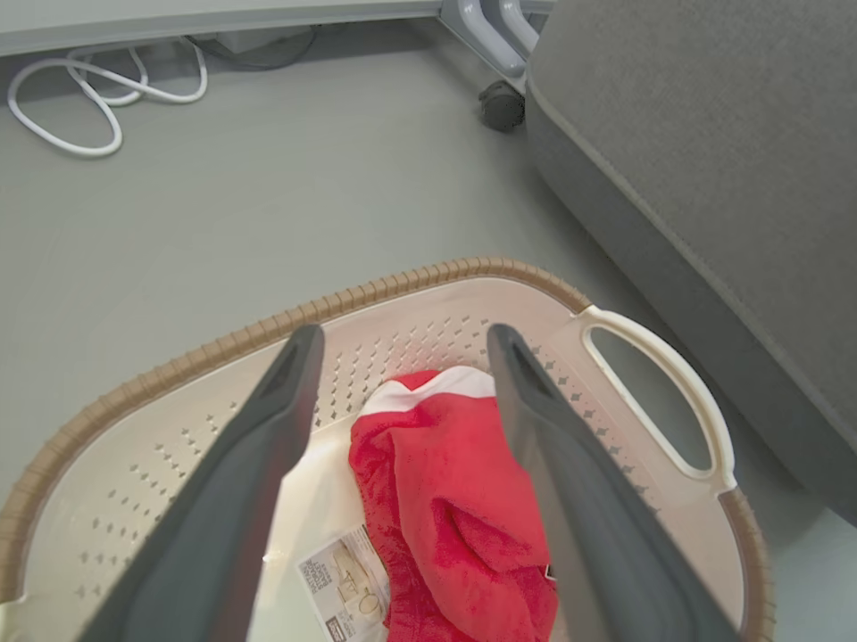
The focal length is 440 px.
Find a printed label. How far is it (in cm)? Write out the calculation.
Pixel: (345, 580)
Edges: (317, 607), (386, 576)
Apparent size = √((386 - 317)² + (607 - 576)²) = 76 px
Physical size ≈ 4.6 cm
Distance from the camera = focal length × physical size / apparent size = 440 × 4.6 / 76 = 26.6 cm
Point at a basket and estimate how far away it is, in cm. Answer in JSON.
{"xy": [144, 482], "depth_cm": 21.0}
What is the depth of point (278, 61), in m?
0.55
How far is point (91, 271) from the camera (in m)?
0.36
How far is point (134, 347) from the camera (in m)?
0.33
